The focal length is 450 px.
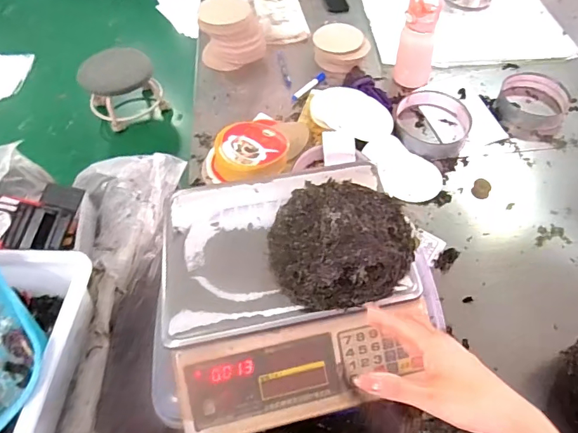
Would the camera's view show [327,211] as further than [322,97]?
No

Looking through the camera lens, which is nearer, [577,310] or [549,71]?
[577,310]

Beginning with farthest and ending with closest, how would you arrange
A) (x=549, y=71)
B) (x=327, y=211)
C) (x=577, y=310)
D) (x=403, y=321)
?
1. (x=549, y=71)
2. (x=577, y=310)
3. (x=327, y=211)
4. (x=403, y=321)

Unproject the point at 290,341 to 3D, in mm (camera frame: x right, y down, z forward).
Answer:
(5, 153, 572)

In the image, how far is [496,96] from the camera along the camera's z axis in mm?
1141

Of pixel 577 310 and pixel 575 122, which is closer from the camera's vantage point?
pixel 577 310

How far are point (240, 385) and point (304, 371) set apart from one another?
0.08 metres

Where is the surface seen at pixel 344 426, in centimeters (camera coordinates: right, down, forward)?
(9.3, 32.9, 72.6)

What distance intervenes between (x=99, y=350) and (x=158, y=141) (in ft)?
4.58

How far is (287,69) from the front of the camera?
1.23 metres

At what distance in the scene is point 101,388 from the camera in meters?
0.64

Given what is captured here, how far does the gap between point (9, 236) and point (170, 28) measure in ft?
6.56

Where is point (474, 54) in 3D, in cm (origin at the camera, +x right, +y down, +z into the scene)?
(56.6, -49.0, 127.0)

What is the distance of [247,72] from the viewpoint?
1.24m

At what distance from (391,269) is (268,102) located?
736 millimetres

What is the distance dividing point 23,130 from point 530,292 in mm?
1975

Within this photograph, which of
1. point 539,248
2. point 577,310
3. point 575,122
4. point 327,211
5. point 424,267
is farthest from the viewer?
point 575,122

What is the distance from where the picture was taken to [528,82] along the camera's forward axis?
114.8cm

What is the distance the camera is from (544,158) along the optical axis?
1030mm

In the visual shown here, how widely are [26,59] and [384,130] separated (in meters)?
1.96

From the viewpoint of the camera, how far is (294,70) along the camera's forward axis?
1224mm

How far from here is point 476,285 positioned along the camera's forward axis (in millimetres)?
860

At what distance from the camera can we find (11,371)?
0.59 m
